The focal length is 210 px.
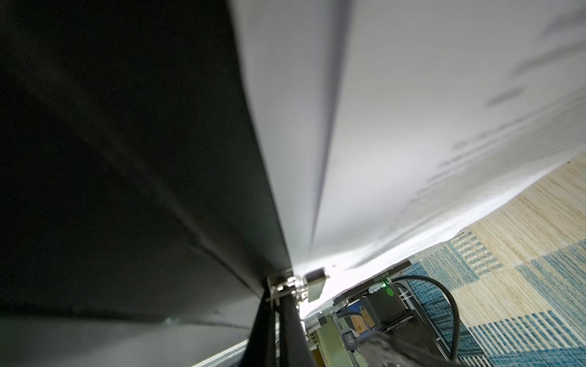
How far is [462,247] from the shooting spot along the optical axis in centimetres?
56.7

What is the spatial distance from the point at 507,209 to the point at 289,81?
69.1 centimetres

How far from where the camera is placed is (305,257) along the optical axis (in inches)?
3.92

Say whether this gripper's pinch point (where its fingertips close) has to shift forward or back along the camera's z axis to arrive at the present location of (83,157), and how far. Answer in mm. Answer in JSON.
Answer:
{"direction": "back", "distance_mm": 57}

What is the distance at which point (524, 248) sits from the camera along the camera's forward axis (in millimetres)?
469

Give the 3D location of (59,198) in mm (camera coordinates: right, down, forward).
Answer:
(-44, 4, 40)

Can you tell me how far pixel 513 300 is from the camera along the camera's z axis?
1.629ft

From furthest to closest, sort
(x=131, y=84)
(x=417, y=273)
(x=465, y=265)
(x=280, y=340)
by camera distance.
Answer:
(x=417, y=273) > (x=465, y=265) > (x=280, y=340) > (x=131, y=84)

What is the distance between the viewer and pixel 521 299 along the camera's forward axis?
48.5 cm

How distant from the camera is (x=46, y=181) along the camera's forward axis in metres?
0.037

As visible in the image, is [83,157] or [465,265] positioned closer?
[83,157]

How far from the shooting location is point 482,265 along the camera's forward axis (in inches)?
21.05

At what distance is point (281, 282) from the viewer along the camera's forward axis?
0.107 m

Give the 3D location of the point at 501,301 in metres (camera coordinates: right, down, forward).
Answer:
(0.545, 0.286, 0.516)

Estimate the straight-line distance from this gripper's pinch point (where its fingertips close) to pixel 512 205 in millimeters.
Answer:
652

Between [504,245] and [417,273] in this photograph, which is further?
[417,273]

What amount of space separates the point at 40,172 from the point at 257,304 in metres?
0.116

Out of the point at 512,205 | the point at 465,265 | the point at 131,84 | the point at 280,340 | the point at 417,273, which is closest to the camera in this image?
the point at 131,84

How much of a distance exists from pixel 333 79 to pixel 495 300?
30.85 inches

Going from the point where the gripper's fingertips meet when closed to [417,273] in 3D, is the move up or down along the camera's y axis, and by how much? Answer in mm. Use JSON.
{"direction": "down", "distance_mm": 236}

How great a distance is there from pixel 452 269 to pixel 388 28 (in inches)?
30.63

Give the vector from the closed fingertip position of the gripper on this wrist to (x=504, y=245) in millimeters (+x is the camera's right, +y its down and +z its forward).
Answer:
(533, 99, 400)

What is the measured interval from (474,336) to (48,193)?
888 millimetres

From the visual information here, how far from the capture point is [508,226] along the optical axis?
1.590 feet

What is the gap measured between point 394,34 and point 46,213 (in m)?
0.073

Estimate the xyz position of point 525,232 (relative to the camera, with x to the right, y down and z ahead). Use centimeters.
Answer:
(54.5, 11.3, 46.4)

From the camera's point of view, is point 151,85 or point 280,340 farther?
point 280,340
